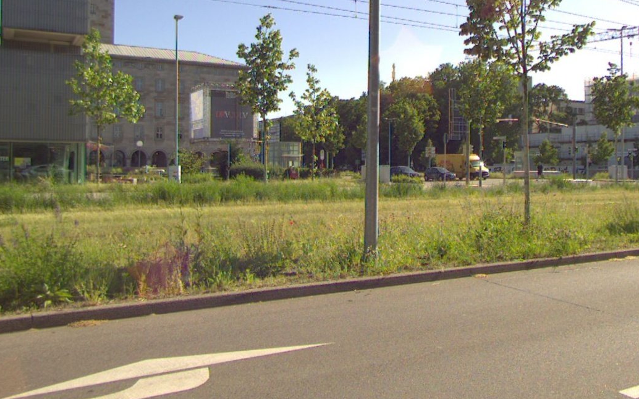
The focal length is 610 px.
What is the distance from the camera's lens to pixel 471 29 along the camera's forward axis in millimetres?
10688

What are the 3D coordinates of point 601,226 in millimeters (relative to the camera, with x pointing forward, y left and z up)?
(10890, -4994, -451)

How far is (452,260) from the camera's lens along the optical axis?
26.1 feet

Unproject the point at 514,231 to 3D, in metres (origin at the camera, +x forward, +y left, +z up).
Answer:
(9.57, -3.04, -0.47)

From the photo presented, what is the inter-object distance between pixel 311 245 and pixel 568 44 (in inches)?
239

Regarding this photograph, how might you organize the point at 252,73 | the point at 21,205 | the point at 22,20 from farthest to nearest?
the point at 22,20, the point at 252,73, the point at 21,205

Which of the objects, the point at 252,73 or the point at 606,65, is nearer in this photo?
the point at 252,73

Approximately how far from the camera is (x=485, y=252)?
846 centimetres

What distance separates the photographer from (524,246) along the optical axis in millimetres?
8742

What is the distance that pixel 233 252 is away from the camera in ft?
26.1

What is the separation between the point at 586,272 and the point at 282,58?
45.9 feet

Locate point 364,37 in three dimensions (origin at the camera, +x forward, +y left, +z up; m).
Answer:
(7.61, -0.57, 1.97)

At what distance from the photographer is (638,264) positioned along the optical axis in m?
8.49

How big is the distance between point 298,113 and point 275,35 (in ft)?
56.6

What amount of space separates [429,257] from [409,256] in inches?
11.4

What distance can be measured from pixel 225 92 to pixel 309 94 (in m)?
21.0

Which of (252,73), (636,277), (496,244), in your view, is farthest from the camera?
(252,73)

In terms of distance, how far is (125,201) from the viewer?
15604 mm

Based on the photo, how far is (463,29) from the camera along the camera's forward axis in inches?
417

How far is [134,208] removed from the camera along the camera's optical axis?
1402cm

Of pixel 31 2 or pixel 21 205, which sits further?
pixel 31 2

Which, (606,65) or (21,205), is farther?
(606,65)

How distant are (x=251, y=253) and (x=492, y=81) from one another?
19.9 metres
